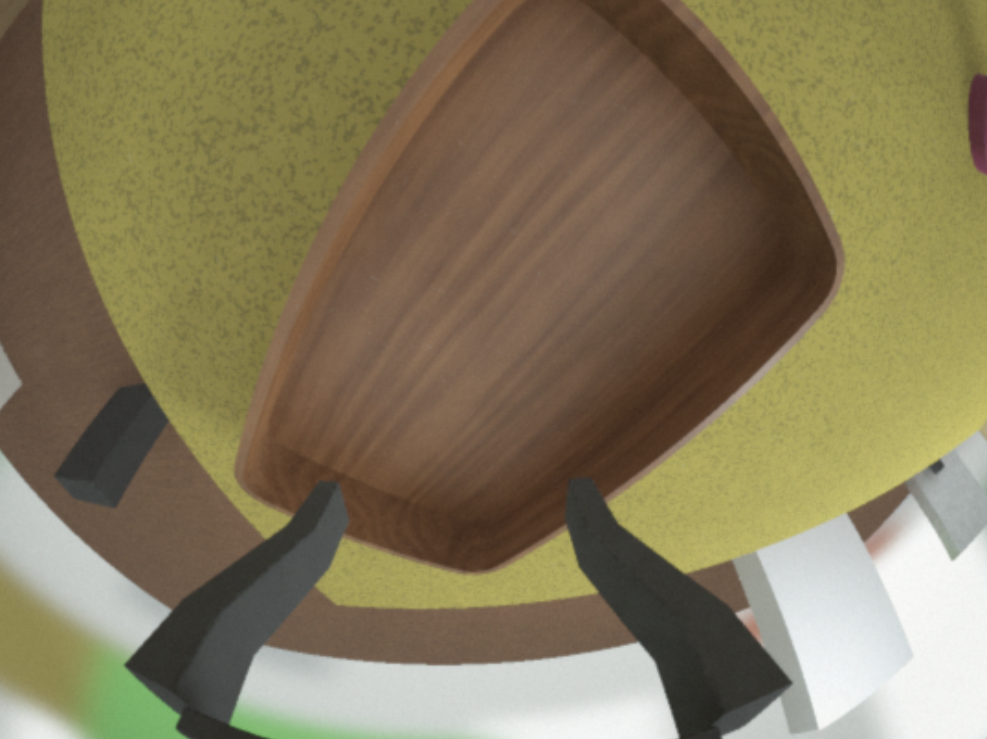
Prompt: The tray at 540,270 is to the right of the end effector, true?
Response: Yes

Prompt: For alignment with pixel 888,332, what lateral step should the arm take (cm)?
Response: 33.0 to the right

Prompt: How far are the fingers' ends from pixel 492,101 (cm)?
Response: 13.6

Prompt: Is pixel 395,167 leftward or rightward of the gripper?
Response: left

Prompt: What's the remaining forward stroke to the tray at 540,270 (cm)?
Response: 7.5

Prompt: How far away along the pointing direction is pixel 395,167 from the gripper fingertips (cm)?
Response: 6.0

